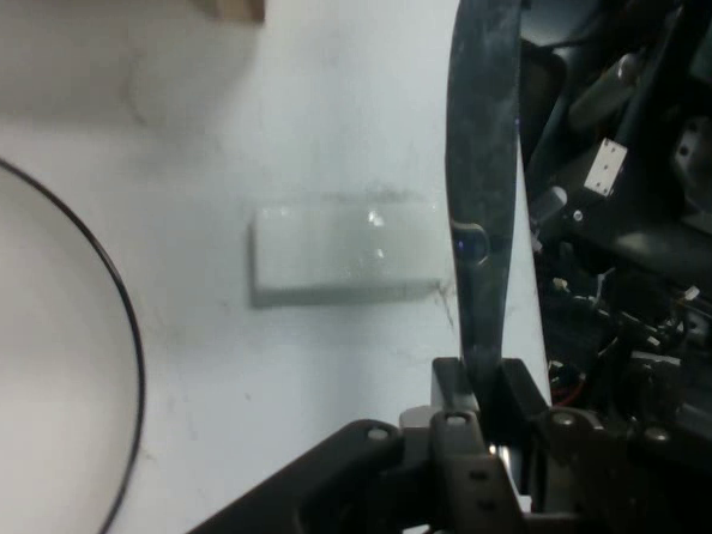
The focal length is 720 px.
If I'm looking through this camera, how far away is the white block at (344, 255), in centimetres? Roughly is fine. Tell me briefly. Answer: Close to 26 centimeters.
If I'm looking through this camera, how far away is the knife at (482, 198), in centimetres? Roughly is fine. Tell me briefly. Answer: Close to 17 centimeters.
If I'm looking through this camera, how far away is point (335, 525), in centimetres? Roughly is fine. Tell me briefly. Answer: Close to 12 centimeters.
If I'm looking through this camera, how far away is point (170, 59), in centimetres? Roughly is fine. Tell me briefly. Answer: Close to 28 centimeters.
